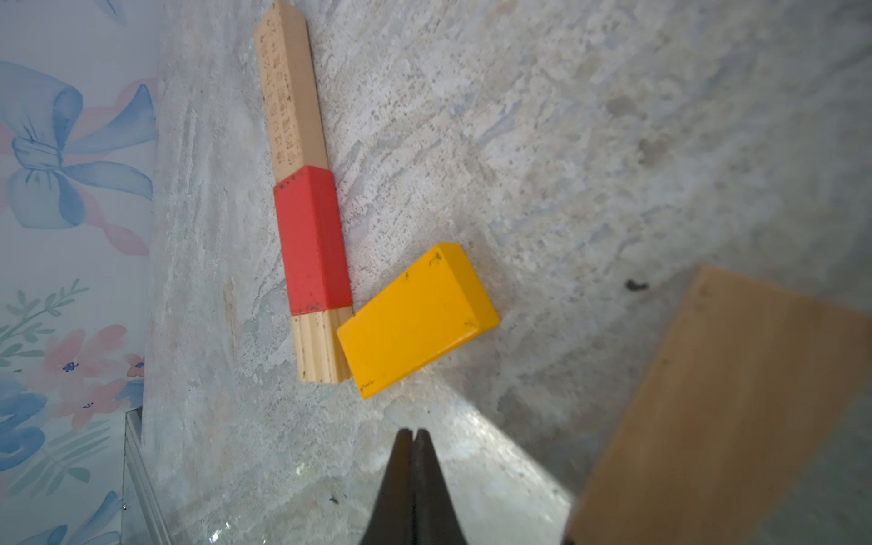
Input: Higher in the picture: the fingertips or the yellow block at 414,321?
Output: the yellow block at 414,321
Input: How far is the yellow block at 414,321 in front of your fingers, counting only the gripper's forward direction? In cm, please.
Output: 2.1
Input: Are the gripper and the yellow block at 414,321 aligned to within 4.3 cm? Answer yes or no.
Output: yes
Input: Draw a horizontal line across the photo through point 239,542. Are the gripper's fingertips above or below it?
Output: above
